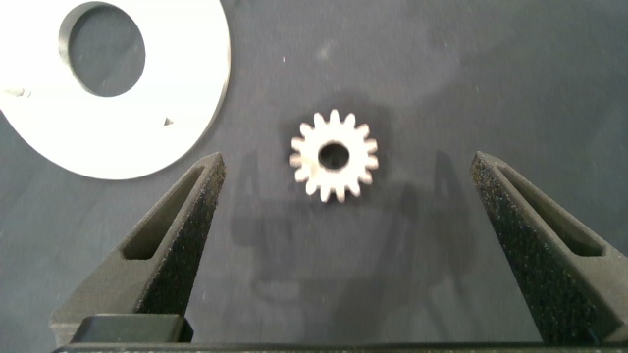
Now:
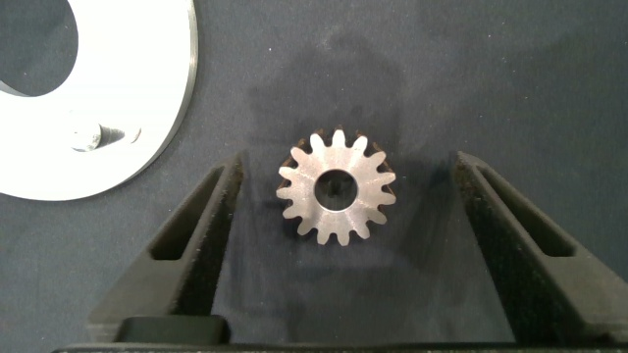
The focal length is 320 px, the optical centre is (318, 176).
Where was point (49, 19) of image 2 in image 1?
[124, 43]
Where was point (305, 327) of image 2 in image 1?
[314, 281]
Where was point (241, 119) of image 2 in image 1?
[262, 112]
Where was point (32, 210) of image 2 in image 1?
[100, 188]
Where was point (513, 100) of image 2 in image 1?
[469, 91]
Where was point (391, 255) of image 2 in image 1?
[381, 218]
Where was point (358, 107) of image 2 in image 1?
[351, 100]
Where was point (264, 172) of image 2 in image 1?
[280, 152]
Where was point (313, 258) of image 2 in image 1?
[319, 222]
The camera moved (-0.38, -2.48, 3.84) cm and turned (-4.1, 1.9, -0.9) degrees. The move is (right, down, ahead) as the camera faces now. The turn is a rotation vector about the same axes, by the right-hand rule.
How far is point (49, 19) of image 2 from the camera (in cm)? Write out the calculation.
In image 1: (124, 43)
Lens distortion: small
With the camera's turn undone = (124, 43) rotated by (4.1, -1.9, 0.9) degrees = (105, 9)
Parallax in x = 105 - 49 = 56 px
Pixels from centre = 105 - 318 = -213 px
Depth = (focal length * move right - pixels from centre * move ahead) / parallax = (320 * (-0.38) - (-213) * 3.84) / 56 = (-121.6 - (-817.92)) / 56 = 696.32 / 56 = 12.4 cm
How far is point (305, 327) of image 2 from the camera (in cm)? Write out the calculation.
In image 1: (314, 281)
Lens distortion: small
With the camera's turn undone = (314, 281) rotated by (4.1, -1.9, 0.9) degrees = (302, 256)
Parallax in y = 256 - 327 = -71 px
Pixels from centre = 256 - 176 = 80 px
Depth = (focal length * move down - pixels from centre * move ahead) / parallax = (320 * (-2.48) - 80 * 3.84) / (-71) = (-793.6 - 307.2) / (-71) = -1100.8 / (-71) = 15.5 cm
